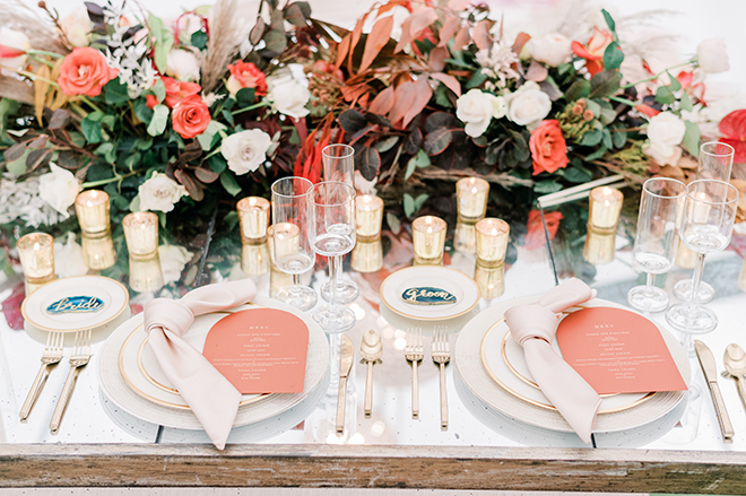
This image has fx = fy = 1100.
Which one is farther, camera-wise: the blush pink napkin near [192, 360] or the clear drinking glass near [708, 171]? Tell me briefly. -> the clear drinking glass
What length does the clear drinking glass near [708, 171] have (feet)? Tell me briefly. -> 0.8 ft end to end.
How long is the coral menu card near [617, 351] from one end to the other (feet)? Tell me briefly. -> Roughly 0.6 ft.
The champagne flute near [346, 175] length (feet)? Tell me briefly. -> It's about 0.8 ft long.
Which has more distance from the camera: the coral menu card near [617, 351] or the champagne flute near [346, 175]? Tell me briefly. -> That's the champagne flute.
